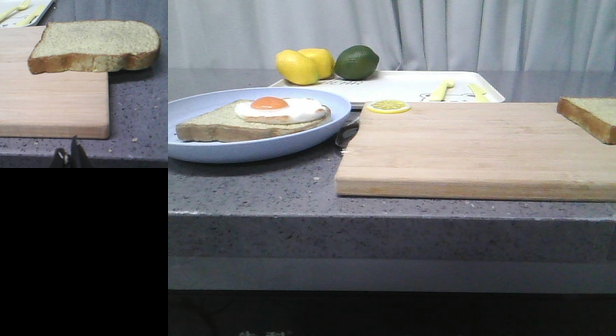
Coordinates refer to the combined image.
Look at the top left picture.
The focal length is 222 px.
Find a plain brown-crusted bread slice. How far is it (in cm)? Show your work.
Pixel: (96, 45)
Edge pixels: (34, 48), (160, 44)
Size in pixels = √((160 − 34)² + (48 − 44)²) = 126 px
Real size ≈ 13.8 cm
Depth = focal length × real size ÷ size in pixels = 222 × 13.8 ÷ 126 = 24.3 cm
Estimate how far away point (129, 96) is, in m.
0.222
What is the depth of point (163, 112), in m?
0.197
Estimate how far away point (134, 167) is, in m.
0.165
